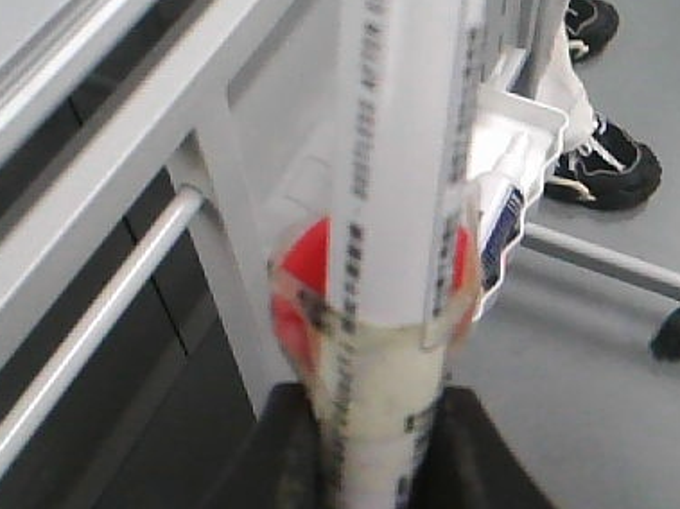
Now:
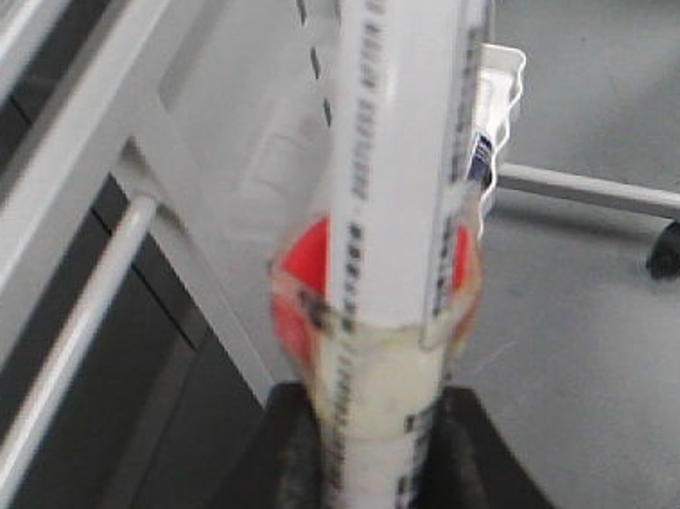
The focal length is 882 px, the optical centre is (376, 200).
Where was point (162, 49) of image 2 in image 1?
[233, 53]
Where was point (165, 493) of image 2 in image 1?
[141, 495]
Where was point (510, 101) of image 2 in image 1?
[547, 159]
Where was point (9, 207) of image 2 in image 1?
[71, 177]
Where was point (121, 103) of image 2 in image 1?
[188, 97]
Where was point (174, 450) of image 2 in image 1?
[156, 453]
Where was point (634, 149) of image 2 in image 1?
[654, 228]
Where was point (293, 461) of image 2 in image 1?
on the gripper
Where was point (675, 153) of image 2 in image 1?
out of view
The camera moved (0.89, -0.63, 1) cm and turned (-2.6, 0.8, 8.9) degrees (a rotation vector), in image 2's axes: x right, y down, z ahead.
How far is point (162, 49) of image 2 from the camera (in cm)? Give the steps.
Same point in image 1: (233, 53)
Lens distortion: small
With the camera's turn undone = (233, 53) rotated by (2.6, -0.8, -8.9) degrees = (195, 36)
Shift in x = 195 − 162 = 33 px
Pixels from centre = 195 − 376 = -181 px
Depth = (focal length × move right − pixels from centre × move ahead) ÷ shift = (882 × 0.89 − (-181) × 1) ÷ 33 = (784.98 − (-181)) ÷ 33 = 965.98 ÷ 33 = 29.3 cm
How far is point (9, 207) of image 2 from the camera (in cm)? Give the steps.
Same point in image 1: (71, 177)
Lens distortion: small
With the camera's turn undone = (71, 177) rotated by (2.6, -0.8, -8.9) degrees = (54, 186)
Shift in x = 54 − 9 = 45 px
Pixels from centre = 54 − 376 = -322 px
Depth = (focal length × move right − pixels from centre × move ahead) ÷ shift = (882 × 0.89 − (-322) × 1) ÷ 45 = (784.98 − (-322)) ÷ 45 = 1106.98 ÷ 45 = 24.6 cm
